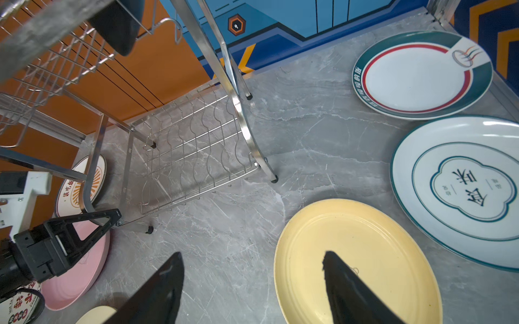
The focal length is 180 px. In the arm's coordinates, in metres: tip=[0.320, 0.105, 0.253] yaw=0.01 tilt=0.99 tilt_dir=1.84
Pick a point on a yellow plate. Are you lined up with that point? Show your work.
Yellow plate: at (343, 226)
Spot straight below the gripper: (304, 257)
Offset right in the picture ≈ 0.066 m
Offset up in the picture ≈ 0.040 m
Picture right, in the arm's axes = (cos(yaw), sin(yaw)) = (cos(0.01), sin(0.01)) = (1.000, 0.010)
Picture up, in the arm's axes = (-sin(yaw), cos(yaw)) = (-0.010, 1.000)
Move = offset right * picture right + offset up * picture up = 0.066 * (1.000, 0.010) + 0.040 * (-0.010, 1.000) = (0.066, 0.041) m
Target = tip + move = (0.320, 0.105) + (0.066, 0.041) = (0.386, 0.146) m
Distance to move = sqrt(0.066^2 + 0.041^2) = 0.078 m
Lined up (within 0.02 m)? 0.078 >= 0.02, so no
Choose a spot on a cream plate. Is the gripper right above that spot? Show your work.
Cream plate: at (455, 163)
Spot straight below the gripper: (304, 257)
Offset right in the picture ≈ 0.237 m
Offset up in the picture ≈ 0.117 m
Picture right, in the arm's axes = (cos(yaw), sin(yaw)) = (cos(0.01), sin(0.01)) = (1.000, 0.010)
Picture up, in the arm's axes = (-sin(yaw), cos(yaw)) = (-0.010, 1.000)
Move = offset right * picture right + offset up * picture up = 0.237 * (1.000, 0.010) + 0.117 * (-0.010, 1.000) = (0.236, 0.119) m
Target = tip + move = (0.320, 0.105) + (0.236, 0.119) = (0.556, 0.224) m
Distance to move = sqrt(0.236^2 + 0.119^2) = 0.264 m
Lined up (within 0.02 m)? 0.264 >= 0.02, so no
